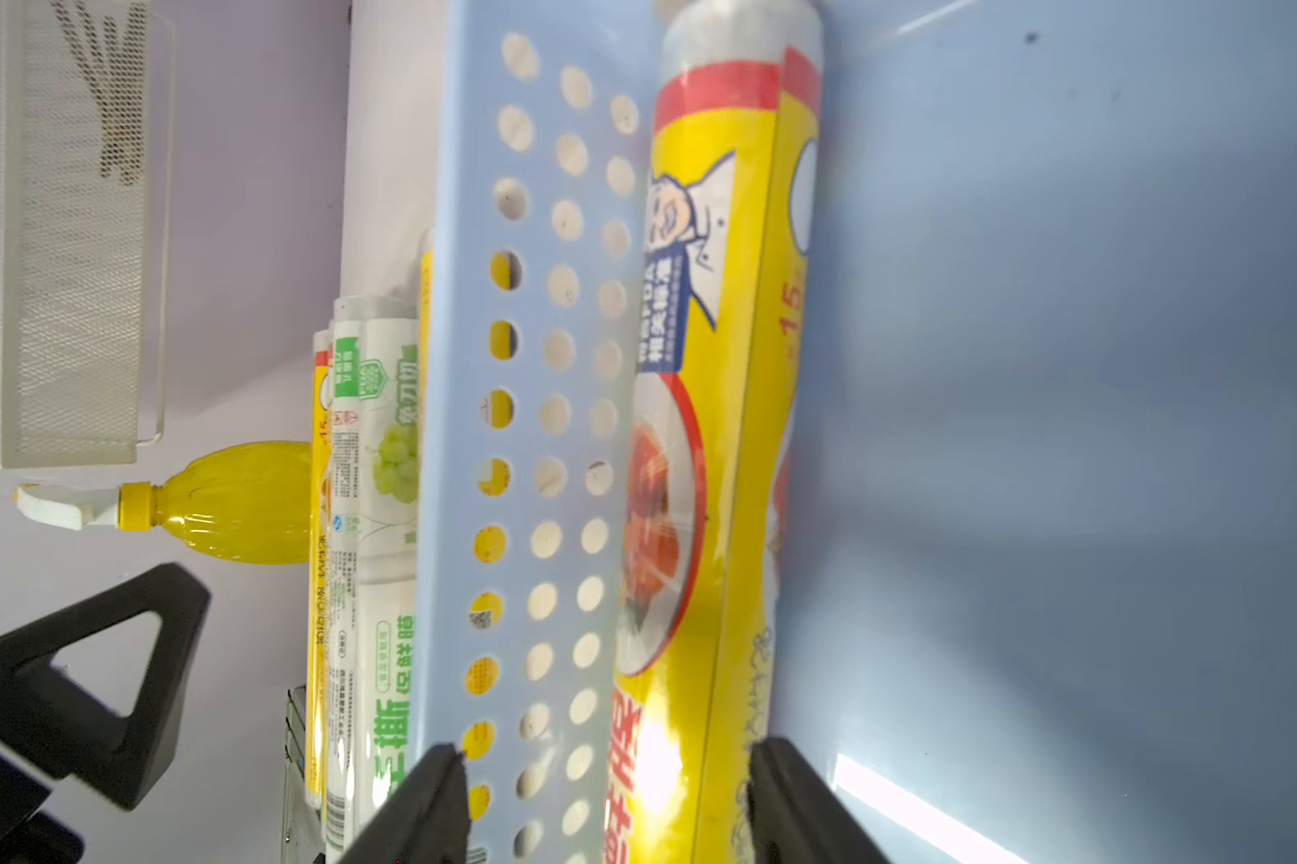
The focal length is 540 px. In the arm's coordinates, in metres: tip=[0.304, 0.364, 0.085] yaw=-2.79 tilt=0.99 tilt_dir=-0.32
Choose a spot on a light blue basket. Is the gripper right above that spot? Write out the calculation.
Light blue basket: at (551, 64)
Going straight down, the gripper lands at: (803, 695)
Error right in the picture ≈ -0.029 m
Error up in the picture ≈ 0.147 m
Picture right, in the arm's axes = (cos(yaw), sin(yaw)) = (cos(-2.79), sin(-2.79)) = (-0.939, -0.344)
Picture up, in the arm's axes = (-sin(yaw), cos(yaw)) = (0.344, -0.939)
Move = error right · picture right + error up · picture up = -0.029 · (-0.939, -0.344) + 0.147 · (0.344, -0.939) = (0.078, -0.128) m
New position = tip + move = (0.304, 0.364) + (0.078, -0.128) = (0.382, 0.236) m
Length of the move = √(0.078² + (-0.128)²) = 0.150 m
Lined up (within 0.02 m)? 0.150 ≥ 0.02, so no
